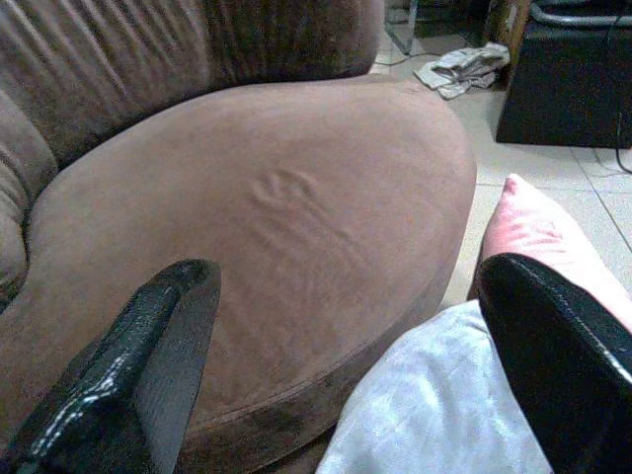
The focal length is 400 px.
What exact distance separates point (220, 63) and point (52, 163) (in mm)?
323

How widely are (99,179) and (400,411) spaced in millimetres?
438

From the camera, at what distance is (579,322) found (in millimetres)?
68

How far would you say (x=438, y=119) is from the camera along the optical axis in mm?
587

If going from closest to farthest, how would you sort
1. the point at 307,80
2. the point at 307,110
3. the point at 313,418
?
the point at 313,418 < the point at 307,110 < the point at 307,80

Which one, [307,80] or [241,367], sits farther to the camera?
[307,80]

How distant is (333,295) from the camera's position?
14.21 inches

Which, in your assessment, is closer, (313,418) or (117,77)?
(313,418)

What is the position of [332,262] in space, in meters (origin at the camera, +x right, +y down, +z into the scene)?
(0.013, 0.023, 0.377)

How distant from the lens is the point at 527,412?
0.263 ft

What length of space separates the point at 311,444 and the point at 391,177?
319mm

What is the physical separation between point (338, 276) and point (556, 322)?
0.983 feet

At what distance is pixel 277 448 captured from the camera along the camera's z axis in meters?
0.39

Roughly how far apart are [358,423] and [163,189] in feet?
1.06

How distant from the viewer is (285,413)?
1.136 feet

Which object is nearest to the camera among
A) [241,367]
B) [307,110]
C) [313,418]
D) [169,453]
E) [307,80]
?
[169,453]

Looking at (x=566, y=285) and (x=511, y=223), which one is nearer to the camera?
(x=566, y=285)

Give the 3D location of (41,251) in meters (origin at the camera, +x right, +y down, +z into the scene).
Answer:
(-0.281, 0.014, 0.409)

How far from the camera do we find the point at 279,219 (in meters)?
0.40

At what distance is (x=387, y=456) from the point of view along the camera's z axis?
0.27m

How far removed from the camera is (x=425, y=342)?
0.32 metres

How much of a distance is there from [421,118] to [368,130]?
10.0cm

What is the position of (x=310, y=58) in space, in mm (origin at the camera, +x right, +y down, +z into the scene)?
(-14, -316, 712)
